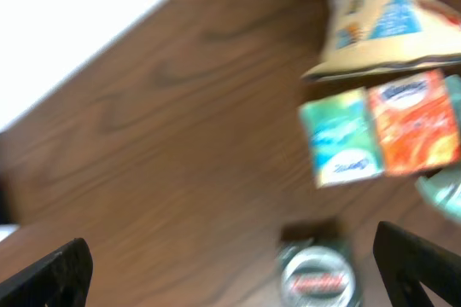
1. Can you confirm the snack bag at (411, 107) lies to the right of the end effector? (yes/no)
yes
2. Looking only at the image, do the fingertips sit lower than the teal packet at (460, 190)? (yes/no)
yes
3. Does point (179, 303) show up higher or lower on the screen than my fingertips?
lower
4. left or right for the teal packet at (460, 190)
right
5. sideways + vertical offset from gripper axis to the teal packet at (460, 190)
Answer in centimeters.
17.3 cm right, 3.8 cm down
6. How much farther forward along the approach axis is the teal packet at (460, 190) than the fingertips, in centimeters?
10.1 cm
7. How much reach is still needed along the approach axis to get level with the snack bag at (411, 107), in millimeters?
142 mm
